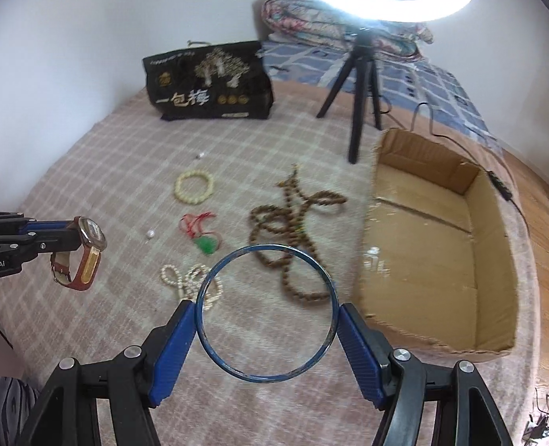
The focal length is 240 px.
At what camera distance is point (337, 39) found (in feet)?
2.71

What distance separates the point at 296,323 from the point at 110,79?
691mm

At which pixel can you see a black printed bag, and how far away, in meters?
(208, 81), 0.365 meters

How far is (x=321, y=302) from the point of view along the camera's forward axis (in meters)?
0.21

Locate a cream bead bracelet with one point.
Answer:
[194, 188]

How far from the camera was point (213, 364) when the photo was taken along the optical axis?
0.18 meters

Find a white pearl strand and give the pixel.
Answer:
(183,279)

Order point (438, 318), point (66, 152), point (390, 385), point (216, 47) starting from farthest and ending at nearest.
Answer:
point (66, 152) → point (216, 47) → point (438, 318) → point (390, 385)

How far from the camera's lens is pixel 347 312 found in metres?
0.10

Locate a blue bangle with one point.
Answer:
[219, 354]

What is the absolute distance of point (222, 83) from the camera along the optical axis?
0.36m

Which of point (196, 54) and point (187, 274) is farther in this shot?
point (196, 54)

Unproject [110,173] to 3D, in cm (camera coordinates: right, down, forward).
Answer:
(-27.2, -8.9, 33.7)

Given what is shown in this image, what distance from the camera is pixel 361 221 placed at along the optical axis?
0.27 m

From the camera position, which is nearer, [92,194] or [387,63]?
[92,194]

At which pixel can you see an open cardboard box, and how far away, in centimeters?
(437,242), 24.1 centimeters

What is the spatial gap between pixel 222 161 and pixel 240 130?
0.09 metres

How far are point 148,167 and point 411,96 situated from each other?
28.02 inches

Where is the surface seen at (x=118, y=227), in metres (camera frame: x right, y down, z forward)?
(-0.202, 0.003, 0.269)

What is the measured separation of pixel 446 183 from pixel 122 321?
45.0cm

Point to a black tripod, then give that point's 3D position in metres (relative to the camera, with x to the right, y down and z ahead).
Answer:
(360, 95), at (0.122, -0.181, 0.296)

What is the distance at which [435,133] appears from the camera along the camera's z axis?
0.41 metres

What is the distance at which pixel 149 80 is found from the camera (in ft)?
1.19
